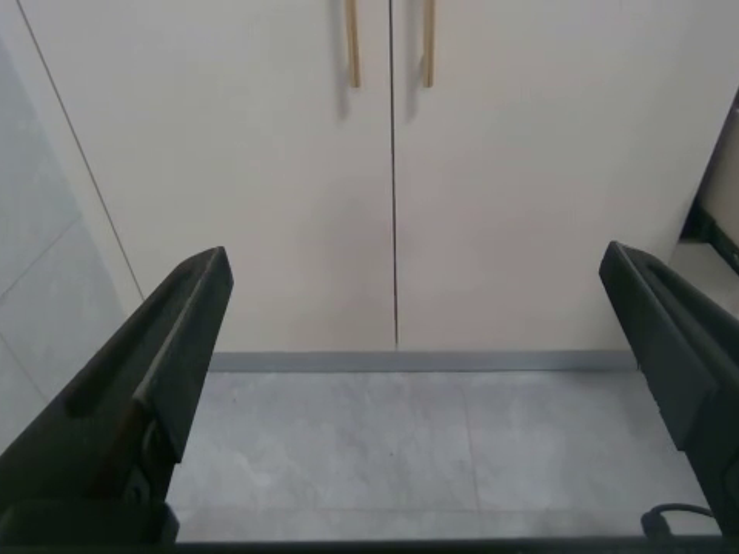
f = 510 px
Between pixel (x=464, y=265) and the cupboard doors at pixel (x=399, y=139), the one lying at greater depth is pixel (x=464, y=265).
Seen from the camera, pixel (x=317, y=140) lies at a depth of 0.605 m.
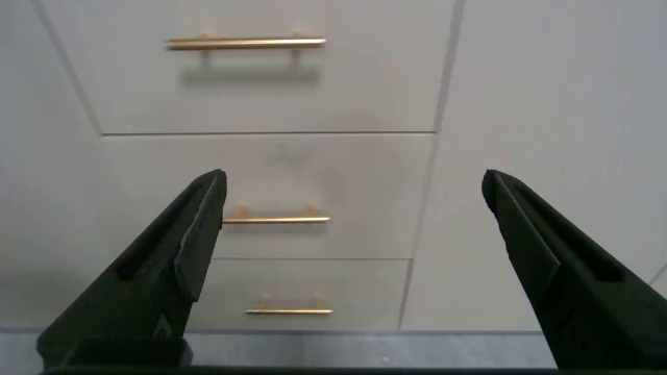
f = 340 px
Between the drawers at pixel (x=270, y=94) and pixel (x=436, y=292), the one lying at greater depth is pixel (x=436, y=292).
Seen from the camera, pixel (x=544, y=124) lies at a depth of 0.374 m.
